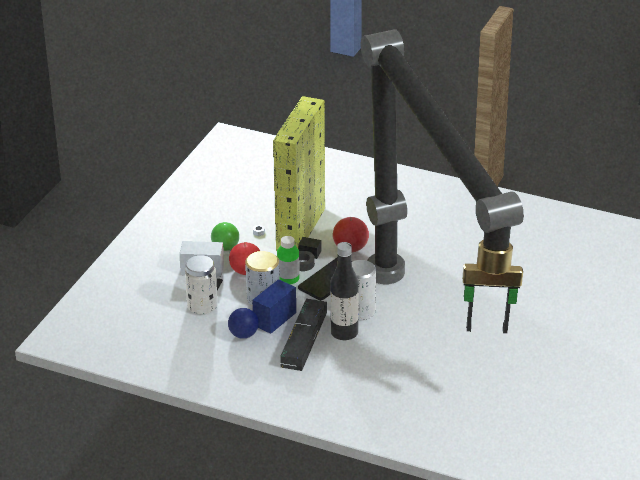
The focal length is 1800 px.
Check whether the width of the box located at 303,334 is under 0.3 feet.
Yep.

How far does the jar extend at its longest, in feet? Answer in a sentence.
A ruler laid along the jar would read about 0.4 feet.

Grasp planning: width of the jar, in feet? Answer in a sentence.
Measured across, the jar comes to 0.2 feet.

